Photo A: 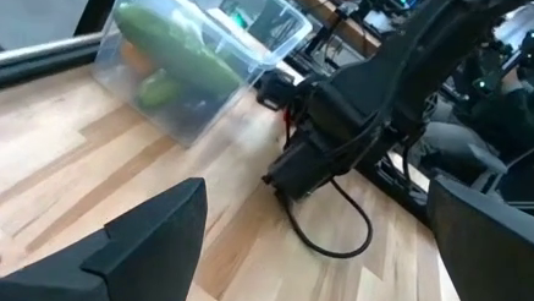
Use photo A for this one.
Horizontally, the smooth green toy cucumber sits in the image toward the left.
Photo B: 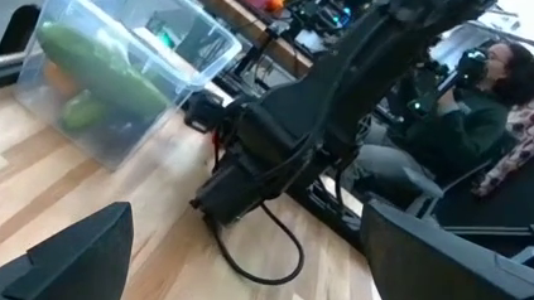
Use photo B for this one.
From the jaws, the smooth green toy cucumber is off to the left as seen in the photo.
